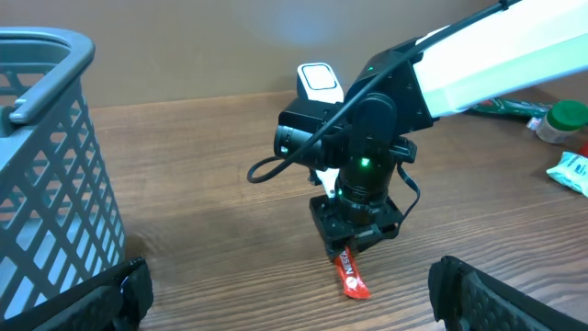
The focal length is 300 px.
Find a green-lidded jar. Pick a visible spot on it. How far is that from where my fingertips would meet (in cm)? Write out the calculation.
Where the fingertips would meet: at (292, 272), depth ≈ 9.5 cm
Green-lidded jar: at (566, 118), depth ≈ 63.1 cm
Ahead = object depth - fingertip depth = 63.1 - 9.5 = 53.6 cm
Right of the fingertips ≈ 58.0 cm
Down from the fingertips ≈ -13.7 cm
Total distance = √(ahead² + right² + down²) = √(53.6² + 58.0² + (-13.7)²) = 80.2 cm
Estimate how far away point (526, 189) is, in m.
0.560
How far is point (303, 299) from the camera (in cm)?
38.0
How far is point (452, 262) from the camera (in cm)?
8.8
